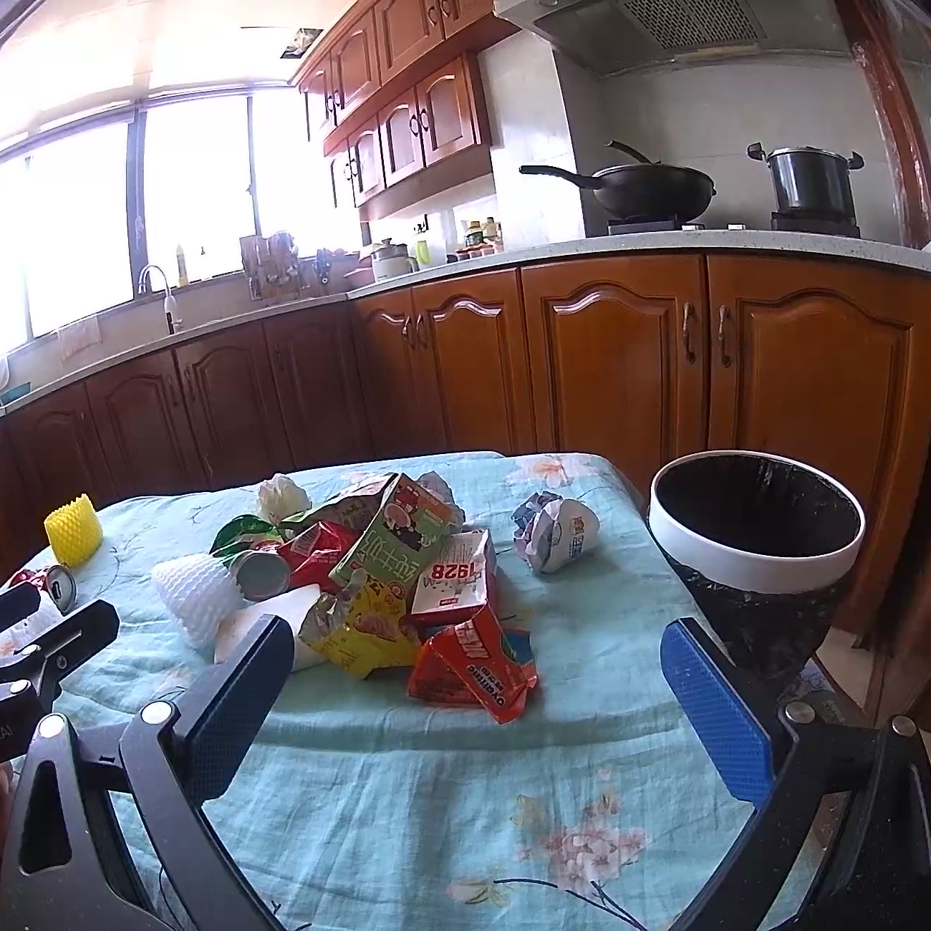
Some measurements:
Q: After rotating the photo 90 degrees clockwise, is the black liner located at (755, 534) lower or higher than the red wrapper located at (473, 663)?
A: Lower.
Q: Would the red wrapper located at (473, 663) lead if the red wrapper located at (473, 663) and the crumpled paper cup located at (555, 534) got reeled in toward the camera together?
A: Yes.
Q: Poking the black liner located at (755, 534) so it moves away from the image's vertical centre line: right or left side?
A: Left.
